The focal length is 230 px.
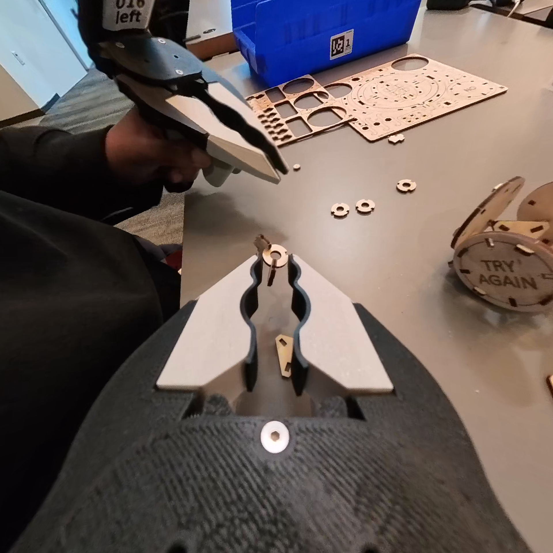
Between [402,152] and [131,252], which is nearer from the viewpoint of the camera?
[131,252]

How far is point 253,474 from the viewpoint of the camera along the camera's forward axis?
0.146 feet

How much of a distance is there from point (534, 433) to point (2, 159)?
443 mm

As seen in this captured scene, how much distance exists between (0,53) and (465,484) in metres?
4.672

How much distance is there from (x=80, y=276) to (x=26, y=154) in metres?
0.159

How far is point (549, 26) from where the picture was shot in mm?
357

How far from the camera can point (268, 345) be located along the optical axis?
172 mm

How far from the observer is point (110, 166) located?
0.762 feet

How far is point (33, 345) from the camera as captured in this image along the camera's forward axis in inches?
4.91

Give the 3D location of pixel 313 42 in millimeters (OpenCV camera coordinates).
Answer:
(59, -377, 374)

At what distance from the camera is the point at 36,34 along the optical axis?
3012 mm

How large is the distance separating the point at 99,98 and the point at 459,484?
14.236 ft

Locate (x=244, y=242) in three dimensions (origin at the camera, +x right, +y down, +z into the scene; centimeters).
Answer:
(-3.2, -3.4, 23.2)

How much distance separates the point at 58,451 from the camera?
12.0 cm

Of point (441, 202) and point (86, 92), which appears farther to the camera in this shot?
point (86, 92)

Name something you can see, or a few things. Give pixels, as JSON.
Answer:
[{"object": "small wooden ring-and-tab assembly", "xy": [273, 259]}]

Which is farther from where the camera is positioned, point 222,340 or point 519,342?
point 519,342

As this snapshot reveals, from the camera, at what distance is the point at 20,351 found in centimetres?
12.0
